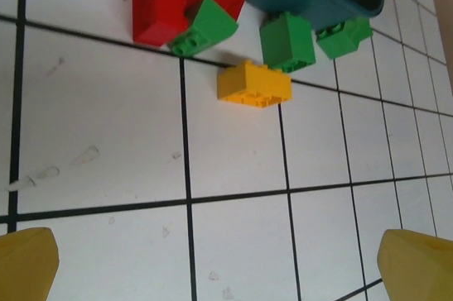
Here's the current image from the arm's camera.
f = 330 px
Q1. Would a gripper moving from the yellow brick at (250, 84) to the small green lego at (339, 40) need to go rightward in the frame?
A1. Yes

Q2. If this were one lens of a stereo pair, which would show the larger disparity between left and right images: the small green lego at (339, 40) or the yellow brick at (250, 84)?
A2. The yellow brick

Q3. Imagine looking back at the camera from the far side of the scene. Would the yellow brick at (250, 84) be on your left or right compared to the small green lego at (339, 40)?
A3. Right

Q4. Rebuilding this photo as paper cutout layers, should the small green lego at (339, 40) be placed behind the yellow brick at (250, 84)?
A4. Yes

